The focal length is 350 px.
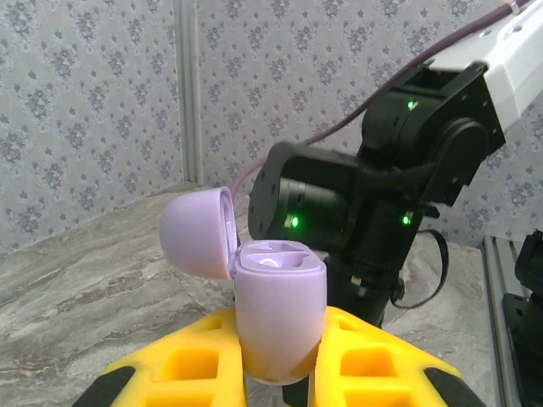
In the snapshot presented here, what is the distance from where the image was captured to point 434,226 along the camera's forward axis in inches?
28.88

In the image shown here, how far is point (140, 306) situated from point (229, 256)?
1.445ft

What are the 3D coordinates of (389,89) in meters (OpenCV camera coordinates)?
(0.091, -0.088, 0.264)

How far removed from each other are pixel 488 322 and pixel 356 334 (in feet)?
1.61

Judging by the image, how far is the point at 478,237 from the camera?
702 millimetres

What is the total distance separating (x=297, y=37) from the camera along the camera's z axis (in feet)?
2.42

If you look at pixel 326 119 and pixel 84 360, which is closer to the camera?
pixel 84 360

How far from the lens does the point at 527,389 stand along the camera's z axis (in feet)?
1.16

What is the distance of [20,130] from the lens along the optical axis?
22.41 inches

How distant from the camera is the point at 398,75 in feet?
0.89

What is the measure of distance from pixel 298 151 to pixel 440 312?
379 mm

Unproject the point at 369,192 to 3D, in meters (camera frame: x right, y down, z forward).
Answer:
(0.067, -0.007, 0.237)

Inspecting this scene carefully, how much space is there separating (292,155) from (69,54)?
60.0cm

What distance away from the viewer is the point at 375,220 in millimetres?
243

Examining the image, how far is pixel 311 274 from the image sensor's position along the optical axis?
6.9 cm

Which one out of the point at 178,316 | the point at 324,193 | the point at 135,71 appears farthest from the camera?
the point at 135,71

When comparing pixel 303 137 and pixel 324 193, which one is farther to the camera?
pixel 303 137

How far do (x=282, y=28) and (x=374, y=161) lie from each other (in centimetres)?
60.1

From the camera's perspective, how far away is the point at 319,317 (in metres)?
0.07

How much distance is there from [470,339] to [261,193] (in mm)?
361

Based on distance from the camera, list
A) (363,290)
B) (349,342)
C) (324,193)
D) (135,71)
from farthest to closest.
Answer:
1. (135,71)
2. (363,290)
3. (324,193)
4. (349,342)

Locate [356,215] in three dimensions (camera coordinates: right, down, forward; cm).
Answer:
(5.9, 0.8, 23.8)

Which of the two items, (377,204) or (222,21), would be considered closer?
(377,204)
